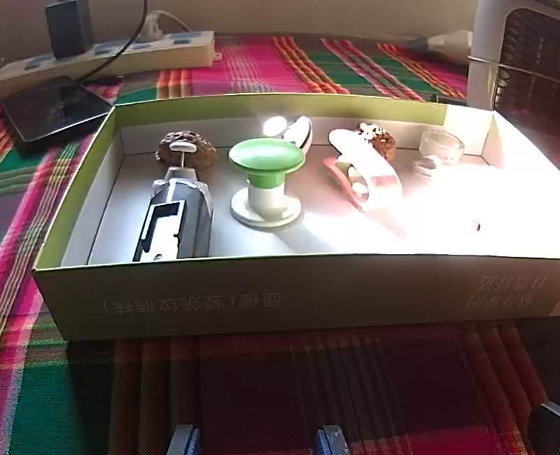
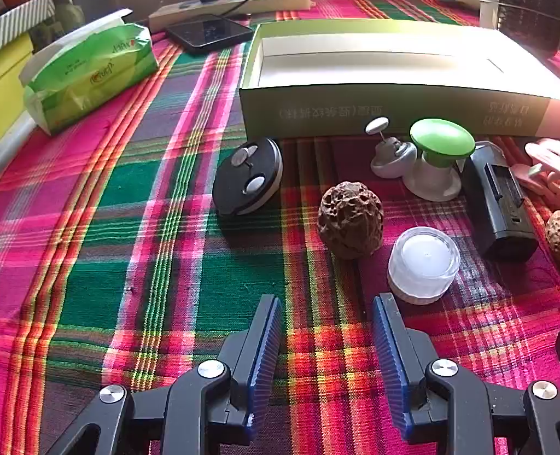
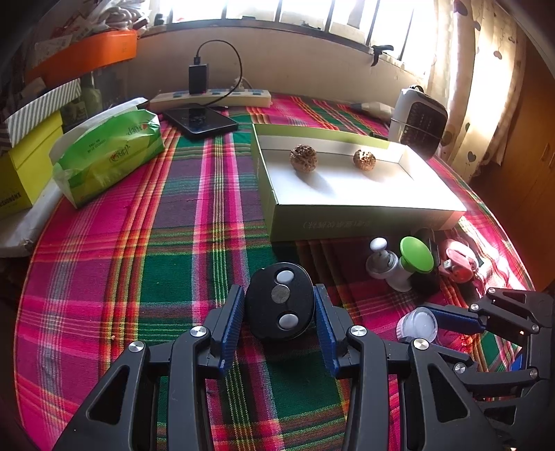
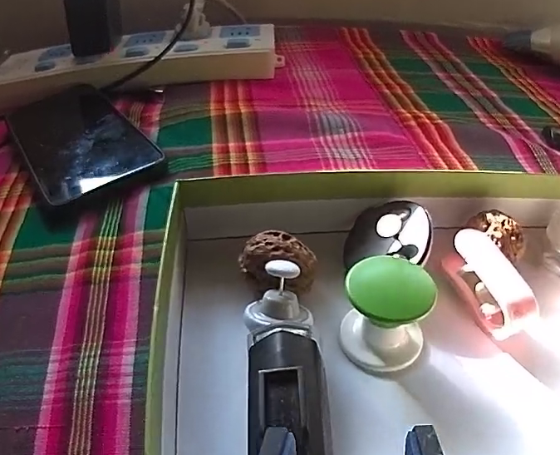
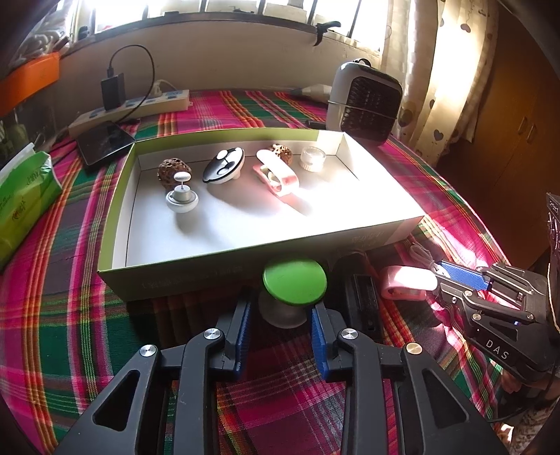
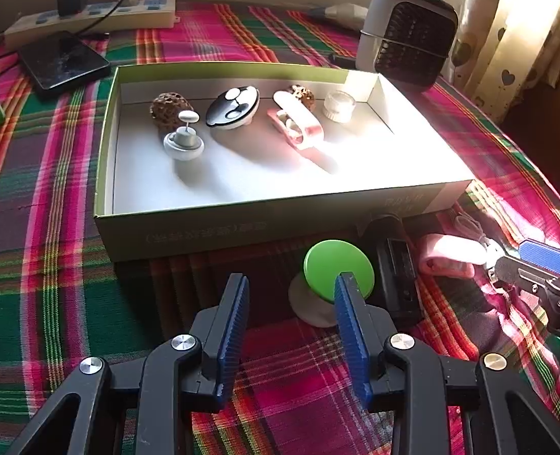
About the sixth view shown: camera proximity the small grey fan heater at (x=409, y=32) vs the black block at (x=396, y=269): The black block
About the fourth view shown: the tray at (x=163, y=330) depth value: 171 millimetres
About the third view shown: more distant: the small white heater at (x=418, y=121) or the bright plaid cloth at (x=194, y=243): The small white heater
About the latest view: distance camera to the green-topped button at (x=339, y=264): 139 millimetres
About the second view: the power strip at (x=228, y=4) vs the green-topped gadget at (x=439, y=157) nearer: The green-topped gadget
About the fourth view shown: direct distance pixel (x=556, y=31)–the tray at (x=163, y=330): 496 millimetres
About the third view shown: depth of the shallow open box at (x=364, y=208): 149 millimetres
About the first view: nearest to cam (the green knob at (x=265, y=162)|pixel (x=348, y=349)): Pixel (x=348, y=349)
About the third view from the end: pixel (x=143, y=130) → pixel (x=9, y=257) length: 133 millimetres
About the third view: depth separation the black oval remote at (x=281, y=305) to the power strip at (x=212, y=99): 236 millimetres
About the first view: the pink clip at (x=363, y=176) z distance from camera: 203 millimetres
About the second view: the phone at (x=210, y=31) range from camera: 351 millimetres
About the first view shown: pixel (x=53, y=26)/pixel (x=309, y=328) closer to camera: Pixel (x=309, y=328)
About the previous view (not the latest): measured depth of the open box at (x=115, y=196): 115 millimetres
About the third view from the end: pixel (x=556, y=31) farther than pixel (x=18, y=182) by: 155 millimetres
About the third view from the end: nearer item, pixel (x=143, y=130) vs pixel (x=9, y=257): Pixel (x=9, y=257)
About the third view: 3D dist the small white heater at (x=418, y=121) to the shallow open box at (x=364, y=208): 296 millimetres
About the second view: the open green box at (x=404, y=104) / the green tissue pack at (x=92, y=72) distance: 271 millimetres
